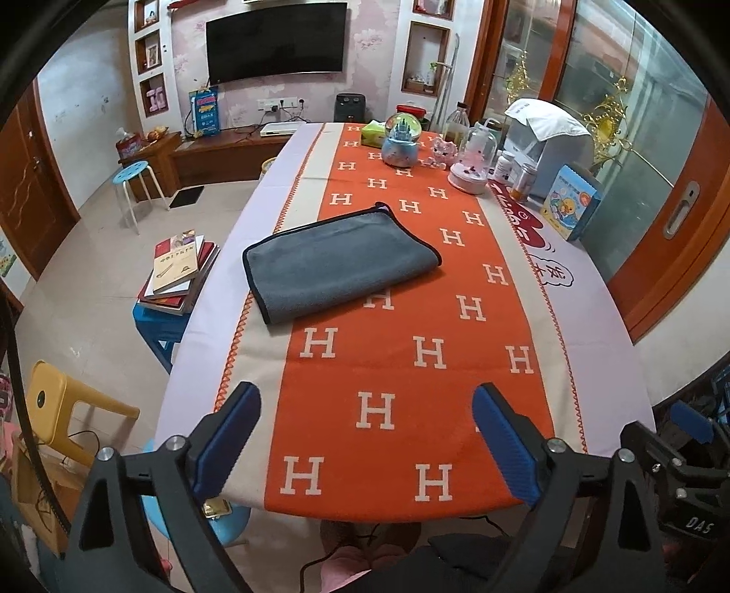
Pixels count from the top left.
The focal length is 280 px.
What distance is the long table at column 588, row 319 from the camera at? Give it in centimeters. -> 44.2 centimeters
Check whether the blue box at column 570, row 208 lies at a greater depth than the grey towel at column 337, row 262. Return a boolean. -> True
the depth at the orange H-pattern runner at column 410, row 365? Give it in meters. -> 0.363 meters
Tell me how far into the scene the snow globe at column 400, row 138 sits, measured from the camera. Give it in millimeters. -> 647 millimeters
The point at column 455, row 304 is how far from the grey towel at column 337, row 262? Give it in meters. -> 0.199 meters
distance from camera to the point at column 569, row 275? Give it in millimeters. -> 513 millimeters
